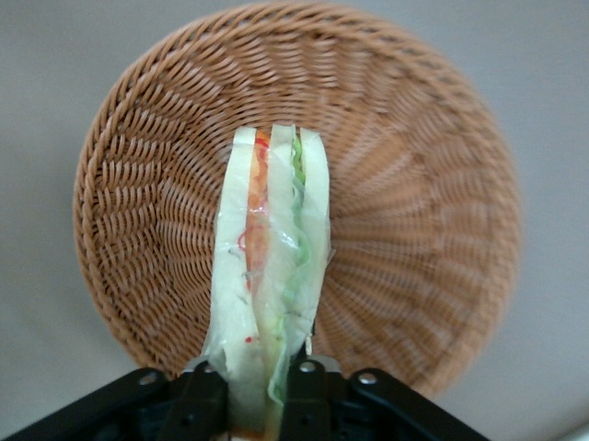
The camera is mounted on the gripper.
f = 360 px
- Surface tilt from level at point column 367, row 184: 2 degrees
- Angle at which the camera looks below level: 75 degrees
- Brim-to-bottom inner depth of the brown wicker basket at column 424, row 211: 5.0 centimeters
